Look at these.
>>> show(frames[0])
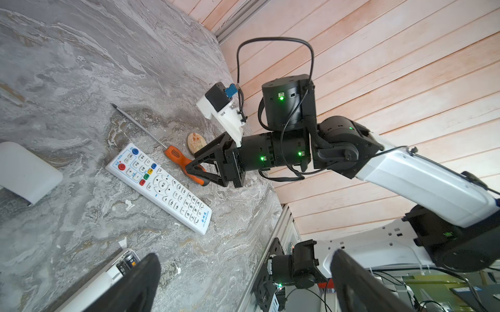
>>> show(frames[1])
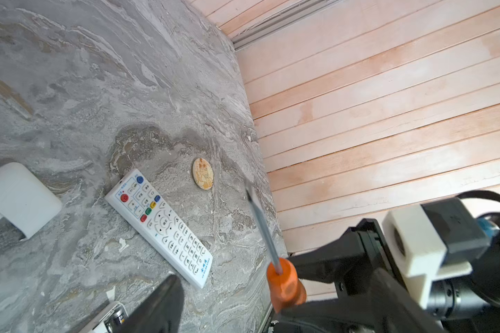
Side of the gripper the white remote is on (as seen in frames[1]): left
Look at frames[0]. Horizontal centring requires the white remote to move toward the right.
